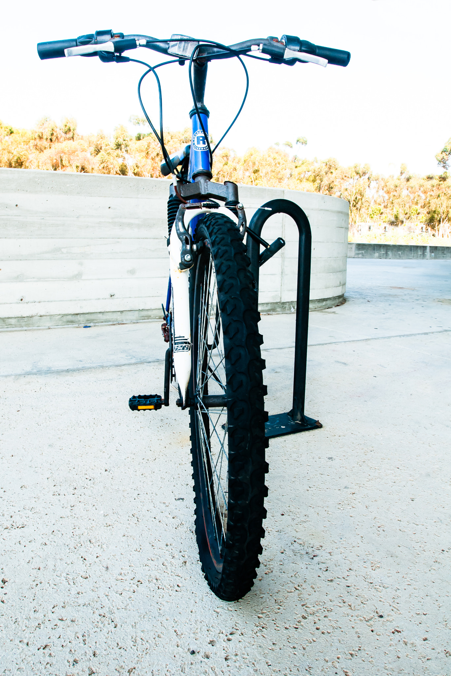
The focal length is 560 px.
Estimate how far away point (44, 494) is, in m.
1.157
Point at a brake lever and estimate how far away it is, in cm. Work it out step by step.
Pixel: (106, 47)
Edges: (64, 52), (146, 41)
Apparent size = √((146 - 64)² + (52 - 41)²) = 83 px
True size ≈ 15.6 cm
Distance = focal length × true size / apparent size = 560 × 15.6 / 83 = 105.3 cm
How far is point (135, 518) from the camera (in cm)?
108.1
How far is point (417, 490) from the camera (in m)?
1.178
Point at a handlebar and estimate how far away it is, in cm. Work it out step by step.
Pixel: (189, 44)
Edges: (40, 44), (348, 52)
Apparent size = √((348 - 40)² + (52 - 44)²) = 308 px
True size ≈ 60.1 cm
Distance = focal length × true size / apparent size = 560 × 60.1 / 308 = 109.3 cm
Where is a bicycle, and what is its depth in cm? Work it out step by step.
Pixel: (212, 306)
Edges: (187, 38), (236, 598)
Apparent size = √((236 - 187)² + (598 - 38)²) = 562 px
True size ≈ 104.9 cm
Distance = focal length × true size / apparent size = 560 × 104.9 / 562 = 104.5 cm
